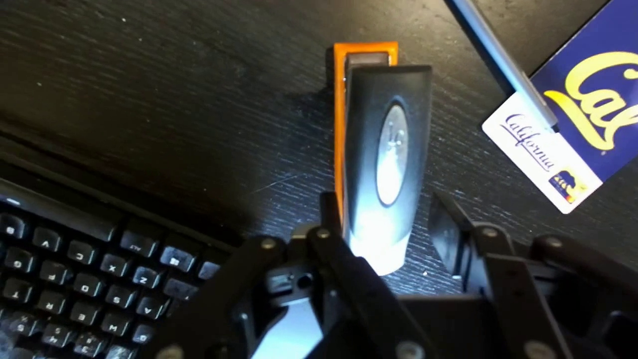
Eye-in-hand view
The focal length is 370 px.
<question>As seen in the photo, which lies farther from the camera: the spot at (352, 261) or the spot at (608, 102)?</question>
<answer>The spot at (608, 102)</answer>
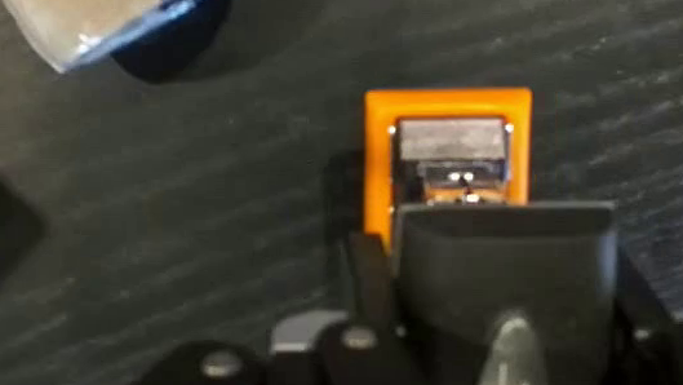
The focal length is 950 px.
<question>As seen in the photo, which lies farther from the camera: the spot at (466, 96) or the spot at (447, 20)?</question>
<answer>The spot at (447, 20)</answer>
